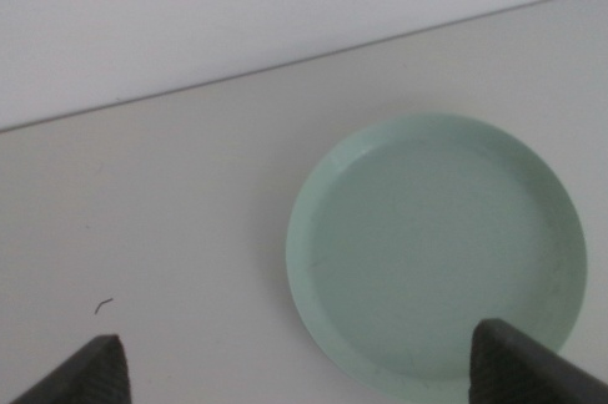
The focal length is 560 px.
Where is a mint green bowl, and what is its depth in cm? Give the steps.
Pixel: (435, 236)
Opposite edges: (308, 327), (558, 182)
Span in the image = sqrt((558 - 308)^2 + (327 - 182)^2) = 289 px
Actual span ≈ 19.4 cm
Depth = focal length * actual span / span in the image = 560 * 19.4 / 289 = 37.6 cm
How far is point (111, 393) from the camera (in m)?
0.106
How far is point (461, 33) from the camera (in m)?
0.429
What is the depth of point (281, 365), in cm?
37.6
